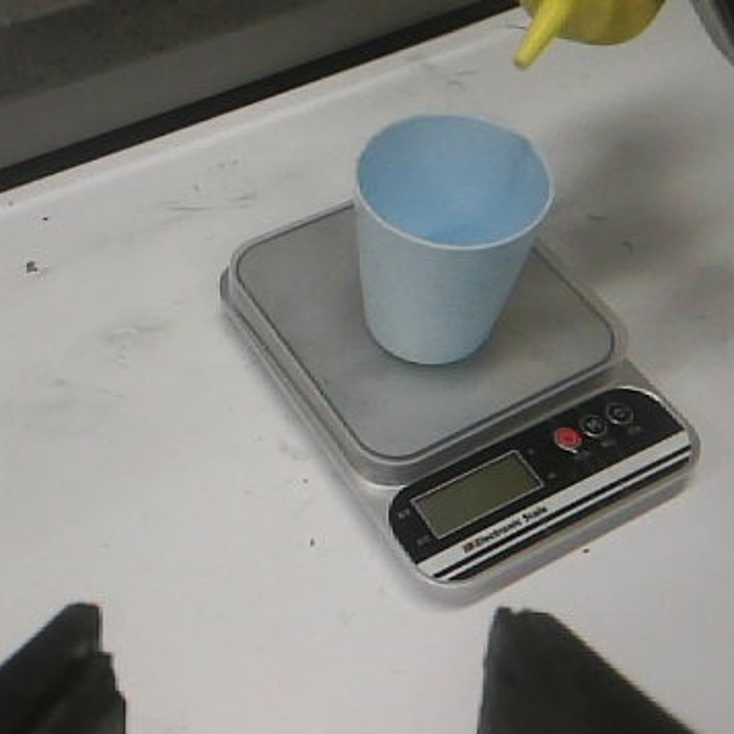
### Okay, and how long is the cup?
about 9.9 cm

